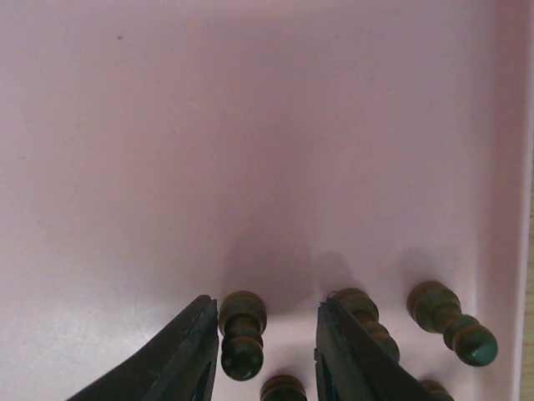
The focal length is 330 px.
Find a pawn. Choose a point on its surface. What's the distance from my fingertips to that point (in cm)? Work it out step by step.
Where the fingertips would meet: pixel (271, 316), depth ~ 9.5 cm
Pawn: pixel (241, 335), depth ~ 8.8 cm
Forward = object depth - fingertip depth = 8.8 - 9.5 = -0.7 cm
Right of the fingertips ~ -0.8 cm
Down from the fingertips ~ 0.3 cm
Total distance = sqrt(forward**2 + right**2 + down**2) = sqrt((-0.7)**2 + (-0.8)**2 + 0.3**2) = 1.1 cm
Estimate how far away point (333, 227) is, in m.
0.105
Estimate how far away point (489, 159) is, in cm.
10.4
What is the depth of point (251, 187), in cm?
10.0
